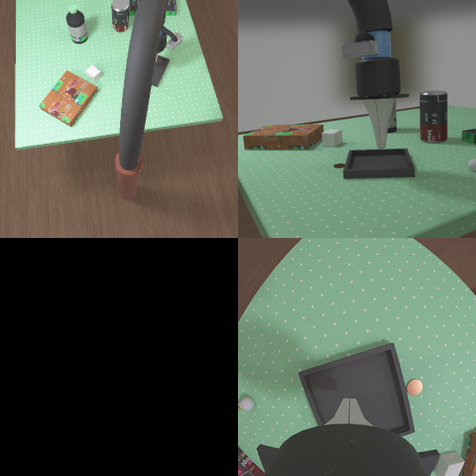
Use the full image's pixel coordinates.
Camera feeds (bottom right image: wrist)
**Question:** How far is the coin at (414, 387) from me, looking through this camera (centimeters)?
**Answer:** 20.7 cm

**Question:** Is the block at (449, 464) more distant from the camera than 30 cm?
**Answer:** no

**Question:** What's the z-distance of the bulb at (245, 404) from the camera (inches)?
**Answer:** 7.6 in

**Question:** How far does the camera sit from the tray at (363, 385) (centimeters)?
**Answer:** 20.6 cm

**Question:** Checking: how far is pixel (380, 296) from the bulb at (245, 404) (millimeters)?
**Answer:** 249 mm

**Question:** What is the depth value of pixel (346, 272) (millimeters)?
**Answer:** 196 mm

